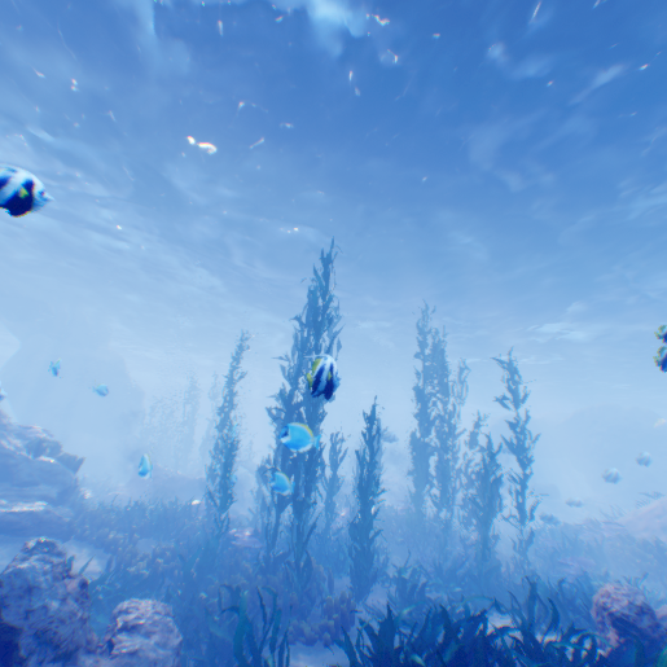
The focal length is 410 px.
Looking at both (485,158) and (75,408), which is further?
(75,408)

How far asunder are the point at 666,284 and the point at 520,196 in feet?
34.7

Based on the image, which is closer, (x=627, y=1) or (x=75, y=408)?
(x=627, y=1)

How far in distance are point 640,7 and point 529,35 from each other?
1.99 m

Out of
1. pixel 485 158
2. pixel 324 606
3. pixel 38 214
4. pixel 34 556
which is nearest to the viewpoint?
pixel 34 556

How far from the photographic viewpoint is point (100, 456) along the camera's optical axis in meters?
31.4

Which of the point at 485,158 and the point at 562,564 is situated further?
the point at 562,564

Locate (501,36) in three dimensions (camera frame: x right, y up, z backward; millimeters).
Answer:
(3655, 6366, -9324)

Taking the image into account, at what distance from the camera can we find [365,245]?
18.8 m

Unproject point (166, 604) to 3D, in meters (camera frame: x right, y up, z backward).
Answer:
(-2.92, -4.75, -7.02)

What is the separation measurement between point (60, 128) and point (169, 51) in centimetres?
562

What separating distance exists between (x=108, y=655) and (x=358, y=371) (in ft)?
137

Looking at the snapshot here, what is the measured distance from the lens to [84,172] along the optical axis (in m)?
15.9

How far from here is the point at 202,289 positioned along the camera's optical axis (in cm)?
2652

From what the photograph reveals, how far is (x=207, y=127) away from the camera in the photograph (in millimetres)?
12963

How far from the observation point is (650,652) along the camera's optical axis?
5.36 meters

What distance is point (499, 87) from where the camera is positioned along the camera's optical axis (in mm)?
10488

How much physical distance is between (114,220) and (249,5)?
12.8 meters

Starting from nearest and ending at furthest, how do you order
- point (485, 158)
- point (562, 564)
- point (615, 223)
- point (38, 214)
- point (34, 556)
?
1. point (34, 556)
2. point (485, 158)
3. point (562, 564)
4. point (615, 223)
5. point (38, 214)

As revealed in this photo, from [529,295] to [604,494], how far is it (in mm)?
18063

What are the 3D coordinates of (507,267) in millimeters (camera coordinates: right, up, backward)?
(8066, 2993, -19261)

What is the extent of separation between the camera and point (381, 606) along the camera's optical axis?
29.9ft

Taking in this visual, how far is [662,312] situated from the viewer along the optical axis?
2222 centimetres
